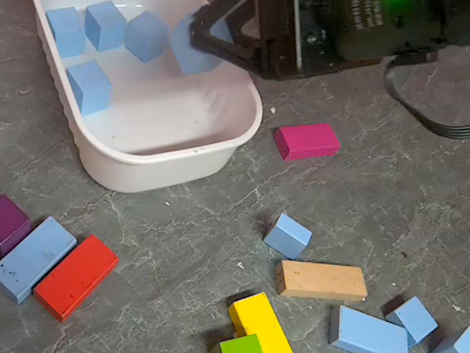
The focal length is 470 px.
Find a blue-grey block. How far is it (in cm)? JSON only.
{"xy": [369, 337], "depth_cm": 37.6}
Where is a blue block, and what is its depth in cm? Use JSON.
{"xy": [47, 244], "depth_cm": 35.4}
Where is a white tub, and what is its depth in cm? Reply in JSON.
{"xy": [173, 127], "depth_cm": 45.5}
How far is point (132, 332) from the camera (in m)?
0.351
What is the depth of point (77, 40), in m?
0.455
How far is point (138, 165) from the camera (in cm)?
35.0
